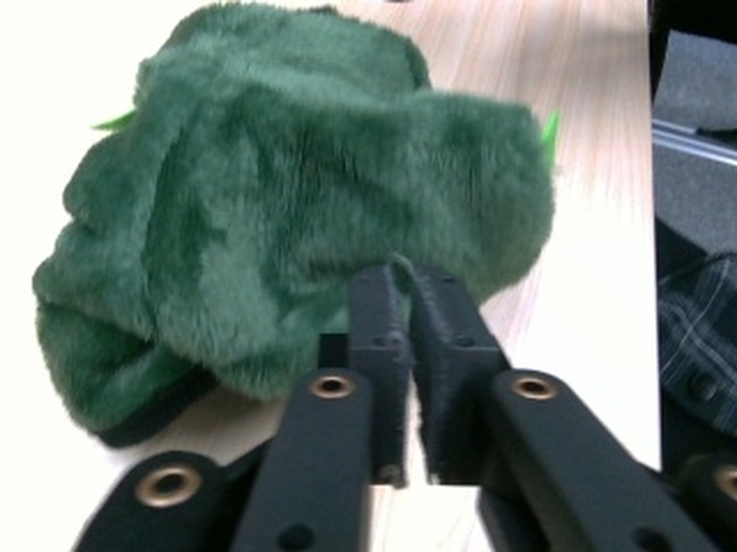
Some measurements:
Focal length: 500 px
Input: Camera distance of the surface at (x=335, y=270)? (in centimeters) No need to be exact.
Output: 14cm, roughly.
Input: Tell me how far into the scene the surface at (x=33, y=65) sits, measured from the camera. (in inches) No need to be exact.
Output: Maybe 10in.
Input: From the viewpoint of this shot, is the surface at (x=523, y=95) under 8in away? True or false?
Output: False
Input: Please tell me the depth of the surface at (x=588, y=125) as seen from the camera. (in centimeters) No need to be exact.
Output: Somewhere near 26cm.
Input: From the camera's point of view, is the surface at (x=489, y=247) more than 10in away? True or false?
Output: False
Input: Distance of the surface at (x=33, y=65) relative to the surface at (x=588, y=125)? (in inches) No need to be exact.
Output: Approximately 11in.
